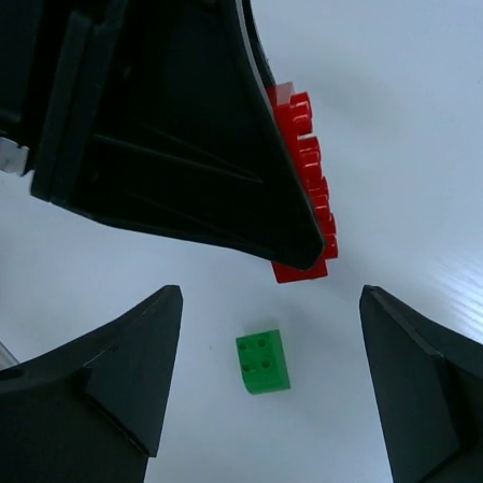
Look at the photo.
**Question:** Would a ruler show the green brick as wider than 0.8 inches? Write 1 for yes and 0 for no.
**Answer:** 1

